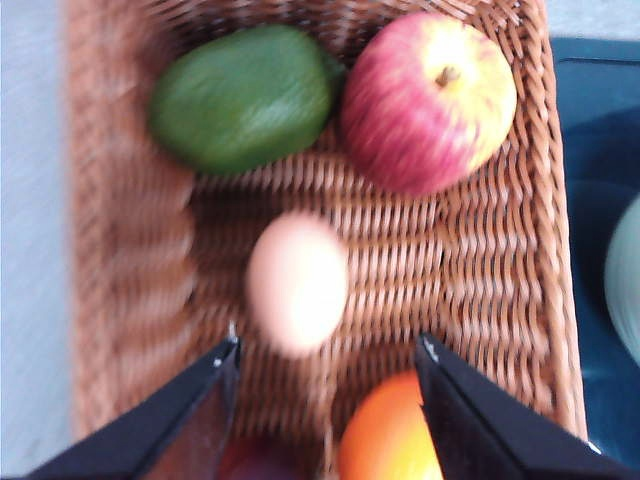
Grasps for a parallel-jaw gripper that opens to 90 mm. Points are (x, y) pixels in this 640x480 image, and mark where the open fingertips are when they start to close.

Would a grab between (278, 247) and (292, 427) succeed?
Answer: No

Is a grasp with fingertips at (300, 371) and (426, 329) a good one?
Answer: No

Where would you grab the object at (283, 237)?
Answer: [[223, 298], [358, 263]]

